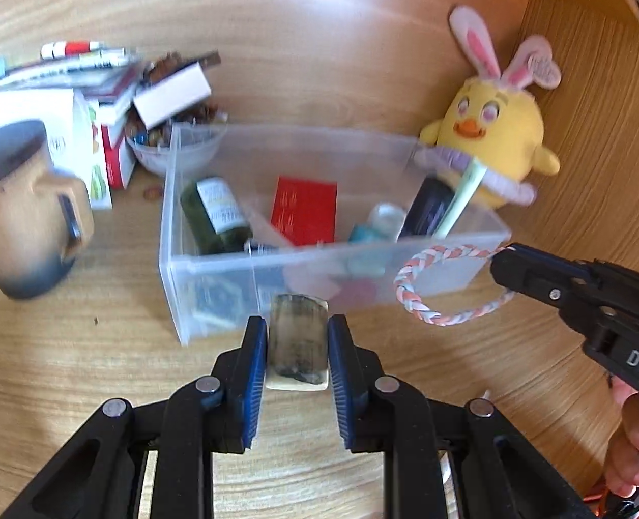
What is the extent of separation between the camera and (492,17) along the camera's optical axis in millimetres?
300

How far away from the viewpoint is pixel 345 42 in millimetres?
311

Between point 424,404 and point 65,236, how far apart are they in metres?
0.245

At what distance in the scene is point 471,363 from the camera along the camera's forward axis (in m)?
0.222

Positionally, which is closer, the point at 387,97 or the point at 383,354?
the point at 383,354

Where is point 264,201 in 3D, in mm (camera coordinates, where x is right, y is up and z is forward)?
(-54, 57, 302)

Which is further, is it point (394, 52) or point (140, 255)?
point (394, 52)

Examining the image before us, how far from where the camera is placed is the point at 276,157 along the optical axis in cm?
28.5

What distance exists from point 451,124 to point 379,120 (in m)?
0.103

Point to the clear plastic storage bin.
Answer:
(218,269)

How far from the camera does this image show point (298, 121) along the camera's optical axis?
37.4cm

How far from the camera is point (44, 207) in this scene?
0.467ft

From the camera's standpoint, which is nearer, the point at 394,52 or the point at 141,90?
the point at 141,90

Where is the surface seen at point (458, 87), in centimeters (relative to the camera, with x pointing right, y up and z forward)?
(21.4, 25.5, 38.7)

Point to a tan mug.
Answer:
(19, 218)

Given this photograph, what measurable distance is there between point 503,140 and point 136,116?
40.5 cm

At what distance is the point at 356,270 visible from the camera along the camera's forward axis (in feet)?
0.617

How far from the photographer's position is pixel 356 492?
0.143m

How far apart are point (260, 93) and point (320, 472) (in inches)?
14.78
